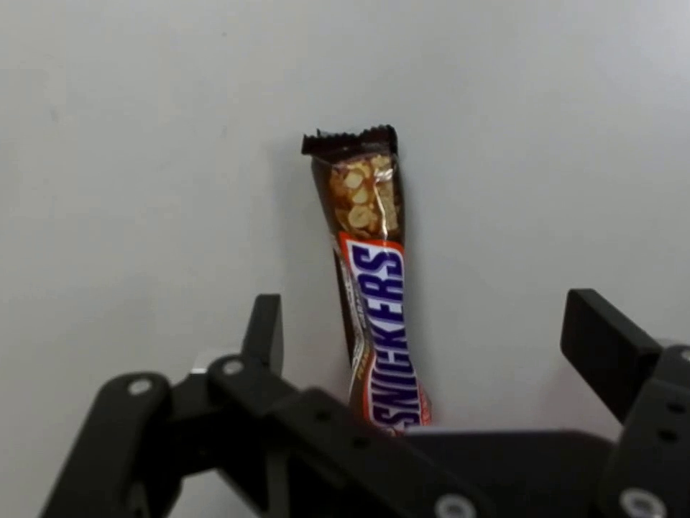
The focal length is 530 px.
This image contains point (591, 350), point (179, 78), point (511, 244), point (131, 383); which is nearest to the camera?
point (131, 383)

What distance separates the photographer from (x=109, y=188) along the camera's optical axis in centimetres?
20.2

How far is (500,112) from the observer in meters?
0.199

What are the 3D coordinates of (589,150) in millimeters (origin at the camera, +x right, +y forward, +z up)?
(92, 204, 41)

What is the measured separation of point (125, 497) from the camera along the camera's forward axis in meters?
0.080

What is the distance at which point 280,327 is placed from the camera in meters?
0.148

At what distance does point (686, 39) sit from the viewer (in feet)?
0.640

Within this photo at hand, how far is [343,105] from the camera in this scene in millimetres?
196

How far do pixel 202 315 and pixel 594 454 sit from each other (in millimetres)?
162

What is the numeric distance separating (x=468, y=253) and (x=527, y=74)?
70 mm

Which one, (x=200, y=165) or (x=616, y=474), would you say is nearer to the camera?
(x=616, y=474)

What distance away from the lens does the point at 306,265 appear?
8.40 inches

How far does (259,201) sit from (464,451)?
0.451 ft

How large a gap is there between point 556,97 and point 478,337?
99mm

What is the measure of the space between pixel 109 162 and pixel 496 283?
0.160 metres

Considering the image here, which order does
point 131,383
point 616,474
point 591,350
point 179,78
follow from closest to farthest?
point 616,474, point 131,383, point 591,350, point 179,78

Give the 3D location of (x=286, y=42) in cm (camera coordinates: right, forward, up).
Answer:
(-2.1, 19.0, 7.8)

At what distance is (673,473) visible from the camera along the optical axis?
7.7cm

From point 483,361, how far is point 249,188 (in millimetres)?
122

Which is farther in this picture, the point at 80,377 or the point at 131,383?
the point at 80,377

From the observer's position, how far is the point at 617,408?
0.446 feet

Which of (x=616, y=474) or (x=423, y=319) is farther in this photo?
(x=423, y=319)

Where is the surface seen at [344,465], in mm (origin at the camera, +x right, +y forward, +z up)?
(0, 81, -32)
